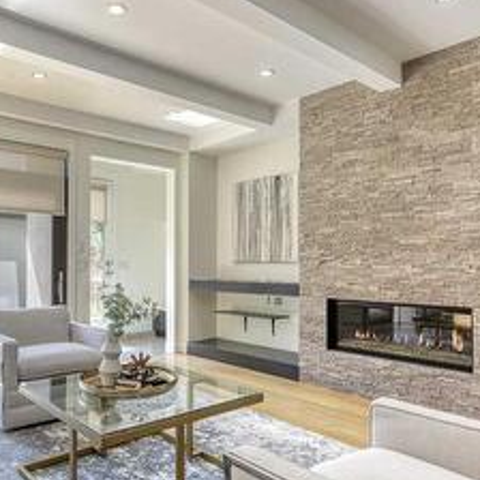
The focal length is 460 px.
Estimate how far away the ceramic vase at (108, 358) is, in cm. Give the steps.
Edge pixels: (117, 332), (106, 386)
Actual span ≈ 30.1 cm
Apparent span = sqrt((117 - 106)^2 + (386 - 332)^2) = 55 px
Distance from the camera = focal length * actual span / apparent span = 460 * 30.1 / 55 = 251.7 cm
